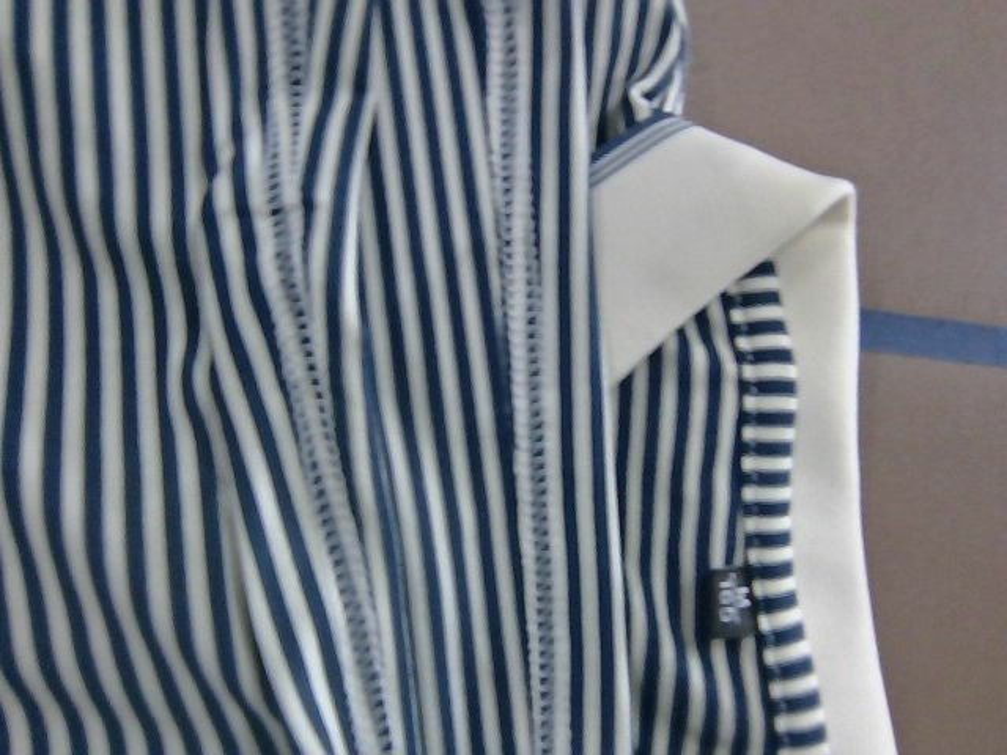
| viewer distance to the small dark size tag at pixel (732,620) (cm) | 15.9 |
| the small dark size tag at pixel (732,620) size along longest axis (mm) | 15 |
